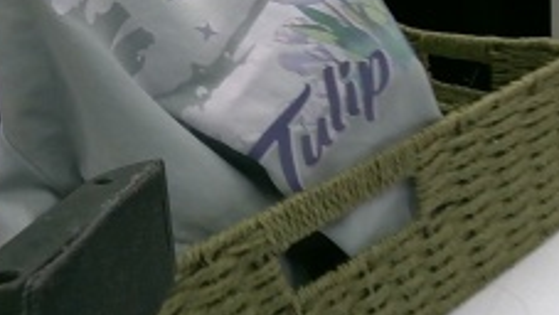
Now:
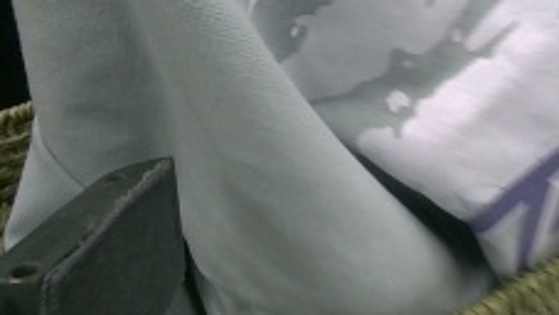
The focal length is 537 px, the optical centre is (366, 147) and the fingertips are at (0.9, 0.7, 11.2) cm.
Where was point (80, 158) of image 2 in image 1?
[28, 144]
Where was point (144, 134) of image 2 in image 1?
[65, 126]
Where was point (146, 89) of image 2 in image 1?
[64, 99]
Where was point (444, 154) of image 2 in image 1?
[227, 116]
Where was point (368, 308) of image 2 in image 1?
[197, 211]
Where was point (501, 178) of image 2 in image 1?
[260, 126]
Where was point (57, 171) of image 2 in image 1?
[14, 153]
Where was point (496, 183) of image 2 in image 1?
[257, 130]
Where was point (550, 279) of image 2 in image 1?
[310, 195]
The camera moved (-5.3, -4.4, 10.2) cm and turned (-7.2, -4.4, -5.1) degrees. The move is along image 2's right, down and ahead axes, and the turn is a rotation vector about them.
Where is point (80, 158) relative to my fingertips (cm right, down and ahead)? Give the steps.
In image 1: (28, 144)
Lens distortion: small
Corrected for the turn = (28, 144) rotated by (7.2, 4.4, 5.1) degrees = (84, 50)
Parallax in y = 50 − 158 = -108 px
Pixels from centre = 50 − 147 = -97 px
Depth = (focal length × move down − pixels from centre × move ahead) / parallax = (537 × (-4.4) − (-97) × 10.2) / (-108) = (-2362.8 − (-989.4)) / (-108) = -1373.4 / (-108) = 12.7 cm
Right of the camera = (x − centre x) × depth / focal length = (80 − 366) × 12.7 / 537 = -6.8 cm
Down from the camera = (y − centre y) × depth / focal length = (158 − 147) × 12.7 / 537 = 0.3 cm
From the fingertips = (right, down, depth) − fingertips = (-6.8, 0.3, 12.7) − (0.9, 0.7, 11.2) = (-7.7, -0.4, 1.5) cm
If I closed now, would that point be between the fingertips? no
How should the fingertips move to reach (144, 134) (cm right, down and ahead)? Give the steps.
In image 1: (65, 126)
Lens distortion: small
Corrected for the turn = (65, 126) rotated by (7.2, 4.4, 5.1) degrees = (119, 35)
Parallax in y = 35 − 134 = -99 px
Pixels from centre = 35 − 147 = -112 px
Depth = (focal length × move down − pixels from centre × move ahead) / parallax = (537 × (-4.4) − (-112) × 10.2) / (-99) = (-2362.8 − (-1142.4)) / (-99) = -1220.4 / (-99) = 12.3 cm
Right of the camera = (x − centre x) × depth / focal length = (144 − 366) × 12.3 / 537 = -5.1 cm
Down from the camera = (y − centre y) × depth / focal length = (134 − 147) × 12.3 / 537 = -0.3 cm
From the fingertips = (right, down, depth) − fingertips = (-5.1, -0.3, 12.3) − (0.9, 0.7, 11.2) = (-6.0, -1.0, 1.1) cm
If I closed now, would that point be between the fingertips? no
